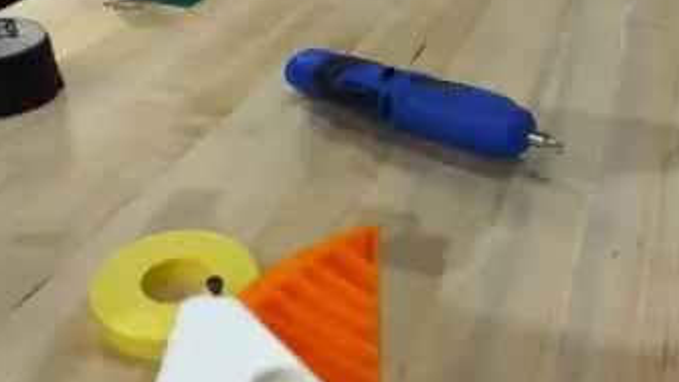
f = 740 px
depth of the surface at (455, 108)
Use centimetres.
52.4
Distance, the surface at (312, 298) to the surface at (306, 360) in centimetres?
2.2
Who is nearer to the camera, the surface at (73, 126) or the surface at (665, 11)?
surface at (73, 126)
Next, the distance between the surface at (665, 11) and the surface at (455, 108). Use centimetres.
40.0
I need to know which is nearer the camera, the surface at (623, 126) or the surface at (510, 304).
surface at (510, 304)
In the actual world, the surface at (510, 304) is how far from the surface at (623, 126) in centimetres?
24.0
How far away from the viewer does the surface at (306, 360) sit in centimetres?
14.2
